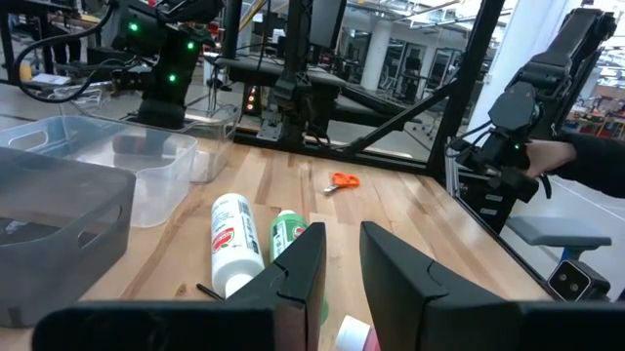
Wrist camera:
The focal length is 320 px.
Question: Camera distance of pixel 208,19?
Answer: 492 mm.

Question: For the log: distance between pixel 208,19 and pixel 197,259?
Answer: 373 mm.

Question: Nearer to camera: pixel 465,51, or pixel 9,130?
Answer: Pixel 9,130.

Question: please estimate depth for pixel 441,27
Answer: 3780 mm.

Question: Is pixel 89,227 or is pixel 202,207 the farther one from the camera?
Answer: Pixel 202,207.

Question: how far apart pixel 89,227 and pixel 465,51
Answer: 754 mm.

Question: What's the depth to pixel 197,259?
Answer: 343 mm.

